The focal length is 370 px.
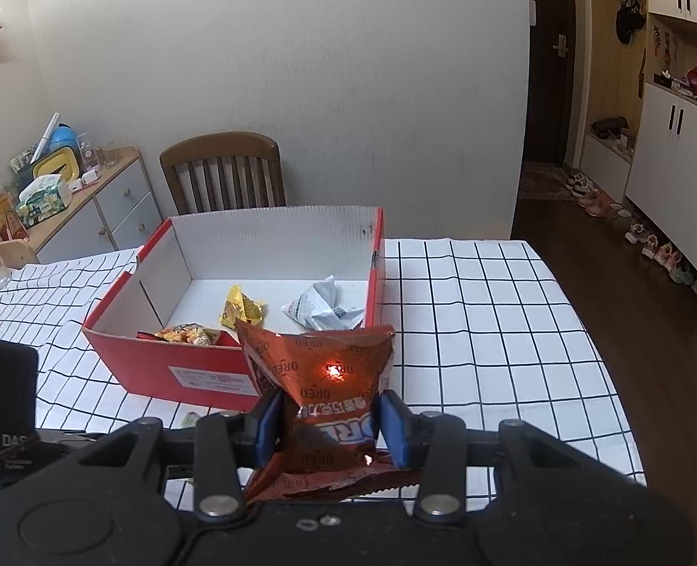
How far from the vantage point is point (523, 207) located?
2146 millimetres

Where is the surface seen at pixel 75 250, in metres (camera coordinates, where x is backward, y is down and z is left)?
(-0.772, -0.098, 0.696)

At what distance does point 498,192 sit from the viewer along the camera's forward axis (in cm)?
118.6

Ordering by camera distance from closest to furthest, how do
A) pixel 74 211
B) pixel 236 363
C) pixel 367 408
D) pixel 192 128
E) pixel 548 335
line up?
pixel 367 408 → pixel 236 363 → pixel 548 335 → pixel 74 211 → pixel 192 128

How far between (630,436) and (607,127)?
8.852ft

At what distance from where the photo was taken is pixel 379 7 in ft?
2.720

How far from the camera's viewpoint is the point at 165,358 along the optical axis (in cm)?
28.6

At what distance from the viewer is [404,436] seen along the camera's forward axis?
0.089m

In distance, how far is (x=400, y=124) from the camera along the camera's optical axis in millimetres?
1059

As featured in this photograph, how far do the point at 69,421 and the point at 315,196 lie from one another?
3.342ft

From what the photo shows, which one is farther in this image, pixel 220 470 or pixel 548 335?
pixel 548 335

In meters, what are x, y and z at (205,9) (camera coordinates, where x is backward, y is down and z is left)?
(-0.811, -0.804, 0.395)

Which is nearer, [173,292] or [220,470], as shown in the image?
[220,470]

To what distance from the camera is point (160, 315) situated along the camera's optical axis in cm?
42.4

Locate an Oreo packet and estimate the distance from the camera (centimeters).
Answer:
(325, 370), 12.7 centimeters

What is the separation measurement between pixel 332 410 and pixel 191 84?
3.823 ft

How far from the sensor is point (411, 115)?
1.037 meters

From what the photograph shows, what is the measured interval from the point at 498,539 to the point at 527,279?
0.470 meters
